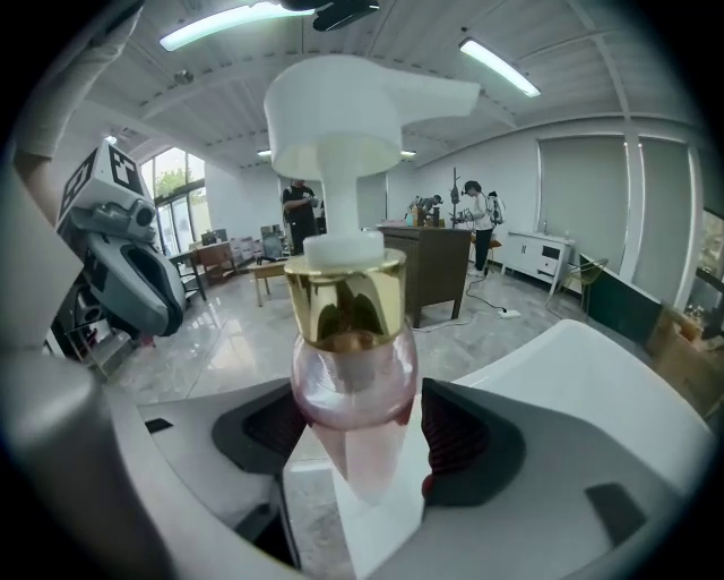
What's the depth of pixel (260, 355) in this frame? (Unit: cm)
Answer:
112.0 cm
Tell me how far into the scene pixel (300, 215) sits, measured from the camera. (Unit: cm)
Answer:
236.7 cm
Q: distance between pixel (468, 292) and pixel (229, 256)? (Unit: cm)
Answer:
425.9 cm
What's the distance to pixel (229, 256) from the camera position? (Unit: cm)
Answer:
294.1 cm
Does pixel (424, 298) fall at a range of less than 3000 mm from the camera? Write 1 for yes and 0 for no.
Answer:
1
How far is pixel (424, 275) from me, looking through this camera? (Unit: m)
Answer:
1.199 m
